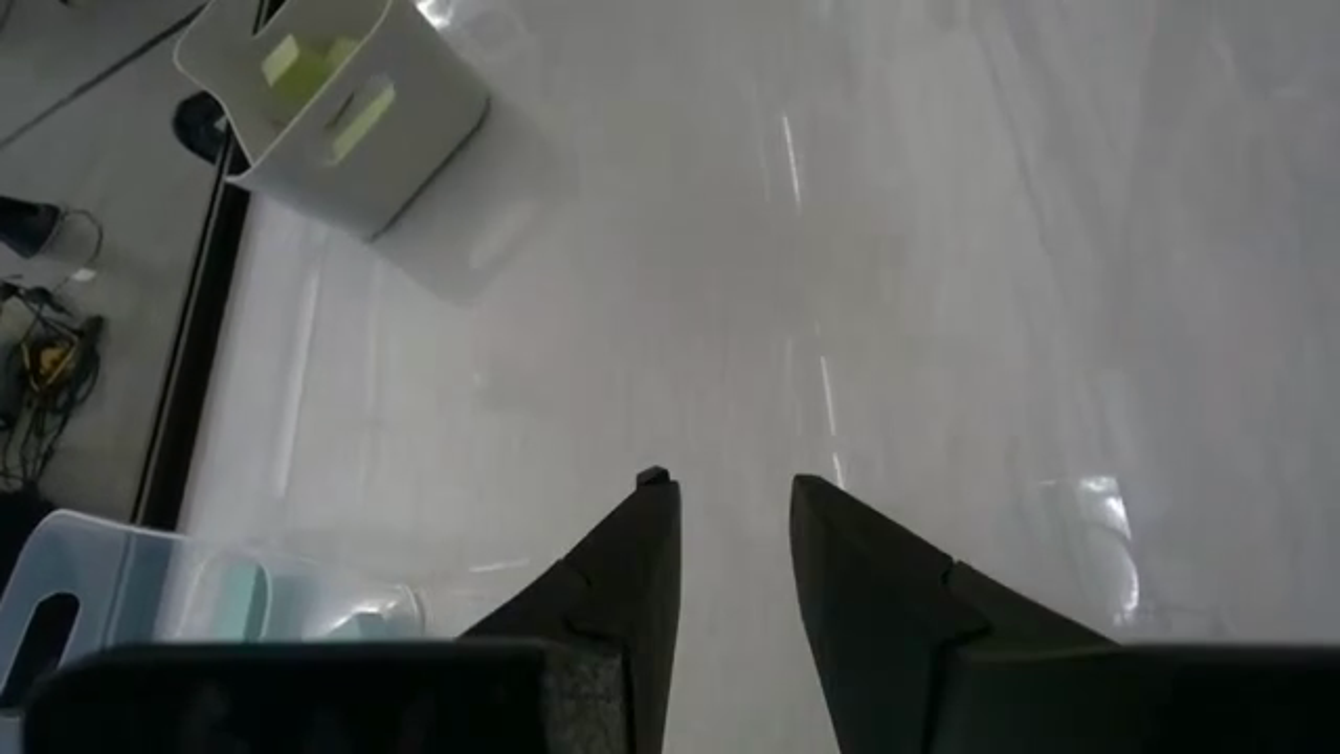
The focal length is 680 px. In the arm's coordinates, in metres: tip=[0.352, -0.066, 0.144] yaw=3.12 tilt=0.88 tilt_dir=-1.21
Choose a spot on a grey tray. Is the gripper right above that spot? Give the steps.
Grey tray: at (398, 145)
Where the gripper would land: (879, 603)
Error right in the image ≈ -0.223 m
Error up in the image ≈ 0.253 m
Image right, in the arm's axes = (cos(yaw), sin(yaw)) = (cos(3.12), sin(3.12)) = (-1.000, 0.022)
Image up, in the arm's axes = (-sin(yaw), cos(yaw)) = (-0.022, -1.000)
Move = error right × image right + error up × image up = -0.223 × (-1.000, 0.022) + 0.253 × (-0.022, -1.000) = (0.217, -0.258) m
Goal = tip + move = (0.352, -0.066) + (0.217, -0.258) = (0.569, -0.324) m
Length of the move = √(0.217² + (-0.258)²) = 0.337 m
Lined up (within 0.02 m)? 0.337 ≥ 0.02, so no
